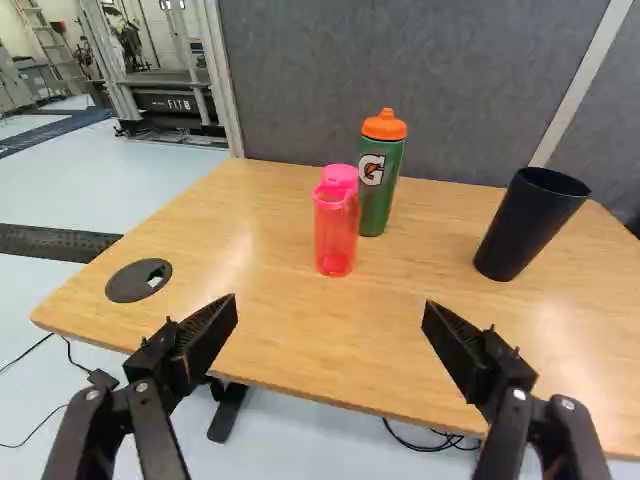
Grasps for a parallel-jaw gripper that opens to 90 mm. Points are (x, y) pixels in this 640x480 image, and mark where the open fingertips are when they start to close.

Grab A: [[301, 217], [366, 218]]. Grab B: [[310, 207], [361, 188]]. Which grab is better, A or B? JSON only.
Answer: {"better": "B", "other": "misses"}

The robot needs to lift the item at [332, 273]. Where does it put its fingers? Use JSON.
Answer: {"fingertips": [[306, 194], [364, 197]]}

